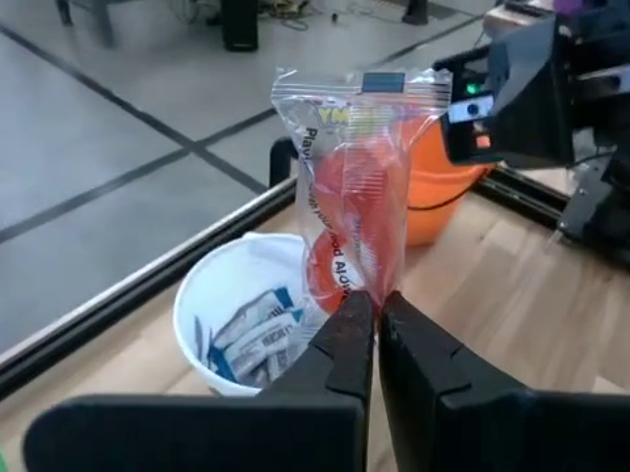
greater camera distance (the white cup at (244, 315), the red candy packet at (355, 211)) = The white cup.
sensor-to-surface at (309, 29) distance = 3.70 m.
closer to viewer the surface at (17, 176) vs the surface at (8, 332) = The surface at (8, 332).
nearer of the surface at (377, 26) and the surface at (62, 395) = The surface at (62, 395).
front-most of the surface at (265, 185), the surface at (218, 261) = The surface at (218, 261).
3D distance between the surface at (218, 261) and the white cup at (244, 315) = 0.06 m.
